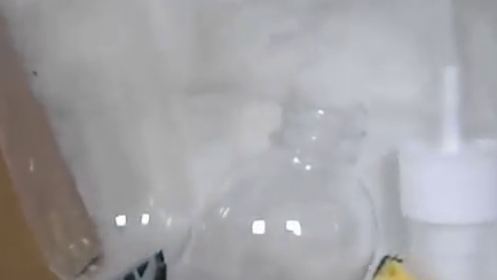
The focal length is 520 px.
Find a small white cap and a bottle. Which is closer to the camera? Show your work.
Small white cap: at (457, 186), depth: about 11.1 cm
Bottle: at (281, 251), depth: about 14.5 cm
Comparison: 11.1 < 14.5
Closer to the camera: small white cap
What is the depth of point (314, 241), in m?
0.142
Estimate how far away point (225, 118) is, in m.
0.137
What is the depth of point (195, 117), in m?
0.139
